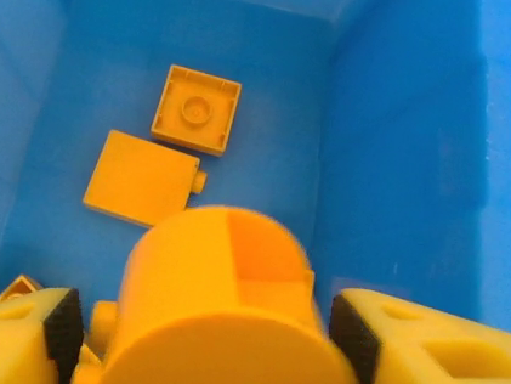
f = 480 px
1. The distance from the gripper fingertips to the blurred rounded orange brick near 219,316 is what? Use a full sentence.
The blurred rounded orange brick near 219,316 sits 1.2 in from the gripper's fingertips.
